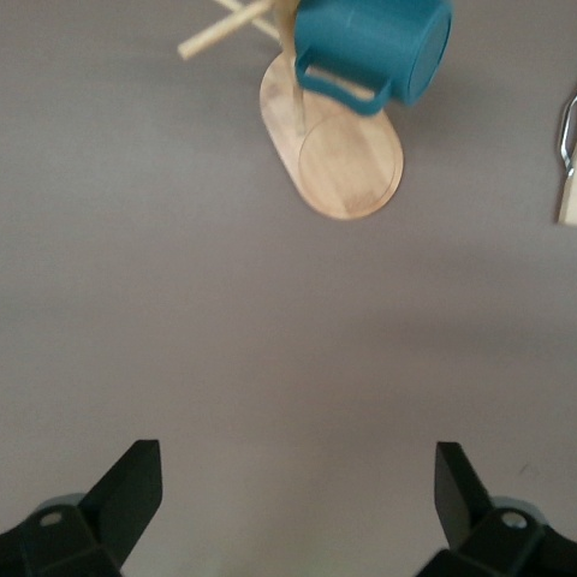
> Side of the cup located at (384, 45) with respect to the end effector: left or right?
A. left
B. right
B. right
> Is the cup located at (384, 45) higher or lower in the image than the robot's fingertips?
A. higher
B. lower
A. higher
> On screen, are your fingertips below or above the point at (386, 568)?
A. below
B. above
B. above
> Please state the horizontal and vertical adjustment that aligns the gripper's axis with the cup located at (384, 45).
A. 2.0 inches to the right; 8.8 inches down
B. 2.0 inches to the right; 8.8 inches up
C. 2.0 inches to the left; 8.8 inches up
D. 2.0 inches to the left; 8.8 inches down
B. 2.0 inches to the right; 8.8 inches up
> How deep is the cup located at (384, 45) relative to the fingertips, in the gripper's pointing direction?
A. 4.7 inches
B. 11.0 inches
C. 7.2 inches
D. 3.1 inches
C. 7.2 inches
